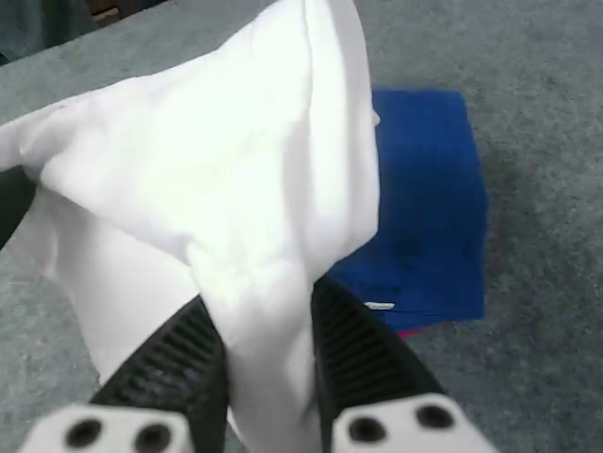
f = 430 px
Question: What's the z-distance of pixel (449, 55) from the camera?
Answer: 13.2 in

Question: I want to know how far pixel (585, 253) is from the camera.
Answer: 11.0 in

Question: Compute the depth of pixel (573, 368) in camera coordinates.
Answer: 10.2 in

